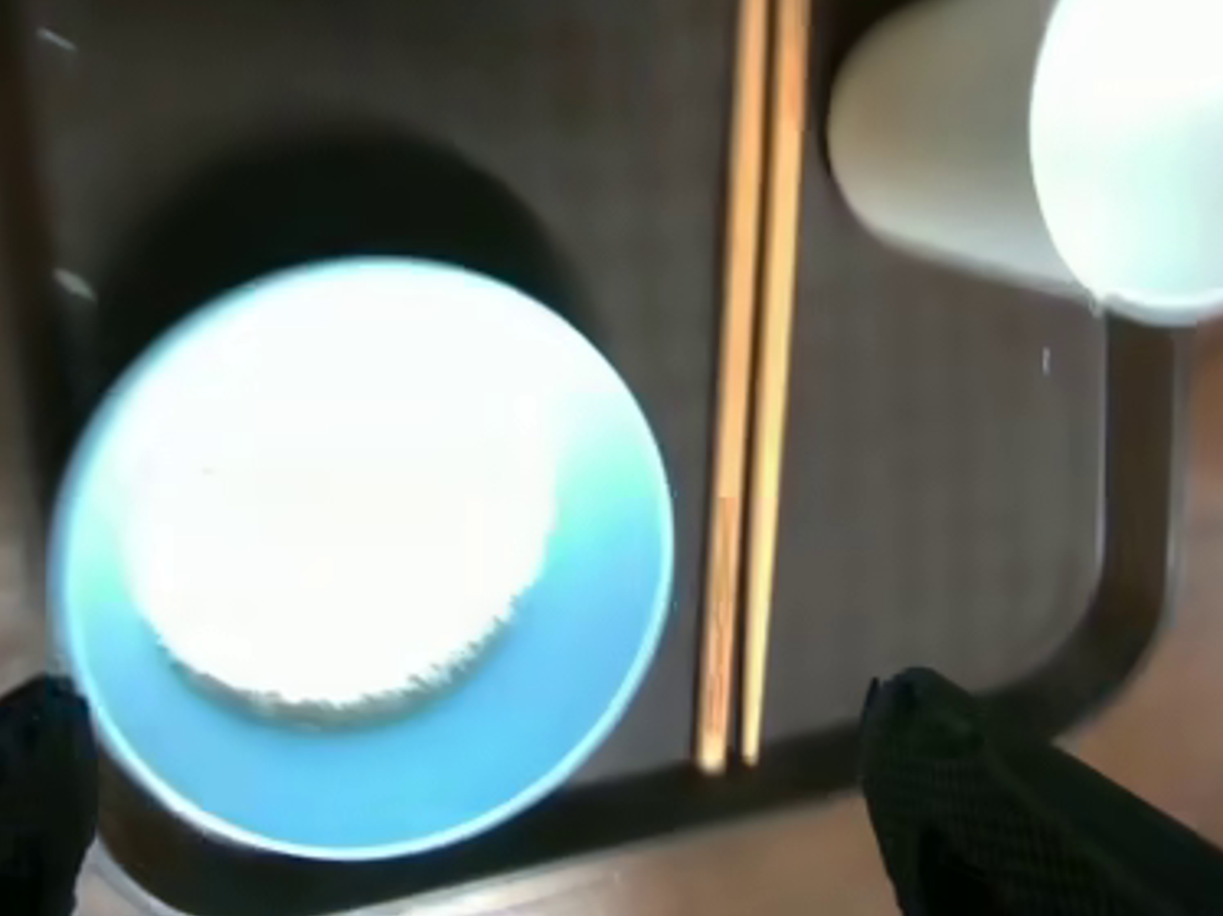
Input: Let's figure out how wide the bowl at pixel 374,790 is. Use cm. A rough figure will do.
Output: 12 cm wide.
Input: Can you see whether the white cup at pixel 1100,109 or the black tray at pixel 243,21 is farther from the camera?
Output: The black tray is farther.
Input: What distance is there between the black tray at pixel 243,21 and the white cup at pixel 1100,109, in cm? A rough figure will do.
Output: Approximately 17 cm.
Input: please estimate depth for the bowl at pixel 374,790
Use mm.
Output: Estimated at 230 mm.
